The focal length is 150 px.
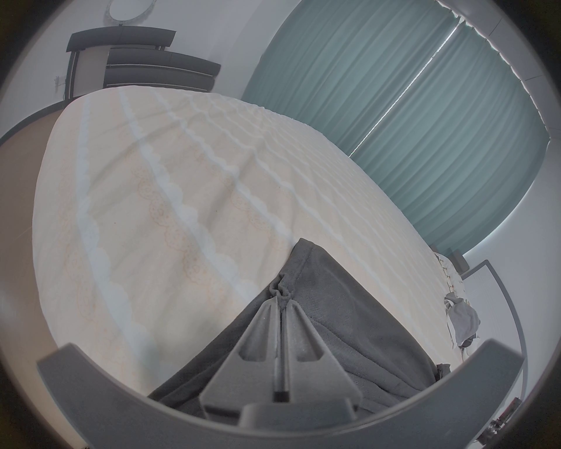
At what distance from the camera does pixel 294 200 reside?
0.708 ft

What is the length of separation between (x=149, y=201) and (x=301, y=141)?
0.523 meters

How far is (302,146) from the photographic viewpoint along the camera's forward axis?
0.458 m

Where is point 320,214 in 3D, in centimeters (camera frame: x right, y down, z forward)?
(6.4, -1.6, 23.3)

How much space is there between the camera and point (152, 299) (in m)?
0.069

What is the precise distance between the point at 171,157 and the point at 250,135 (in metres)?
0.196

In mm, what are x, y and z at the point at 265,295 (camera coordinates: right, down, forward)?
(-11, 54, 109)

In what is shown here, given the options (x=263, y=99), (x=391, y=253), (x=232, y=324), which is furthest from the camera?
(x=263, y=99)

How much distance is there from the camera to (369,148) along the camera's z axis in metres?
1.252

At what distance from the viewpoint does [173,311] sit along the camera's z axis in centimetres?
7.2

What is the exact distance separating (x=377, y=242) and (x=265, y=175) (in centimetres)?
27.0

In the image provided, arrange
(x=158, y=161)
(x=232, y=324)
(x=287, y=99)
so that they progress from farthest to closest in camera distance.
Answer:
(x=287, y=99) > (x=158, y=161) > (x=232, y=324)

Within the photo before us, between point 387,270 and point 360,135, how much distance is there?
1.502 metres

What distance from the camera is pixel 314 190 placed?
274 mm

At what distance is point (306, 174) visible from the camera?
305 mm

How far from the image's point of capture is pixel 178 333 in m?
0.066

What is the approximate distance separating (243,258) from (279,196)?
108 millimetres

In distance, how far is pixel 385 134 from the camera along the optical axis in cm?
110.9

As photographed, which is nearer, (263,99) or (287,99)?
(287,99)

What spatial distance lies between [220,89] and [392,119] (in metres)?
1.916

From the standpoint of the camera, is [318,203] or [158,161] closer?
[158,161]

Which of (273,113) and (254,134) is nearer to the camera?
(254,134)

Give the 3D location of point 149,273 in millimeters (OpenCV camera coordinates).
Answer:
(-83, 31, 76)
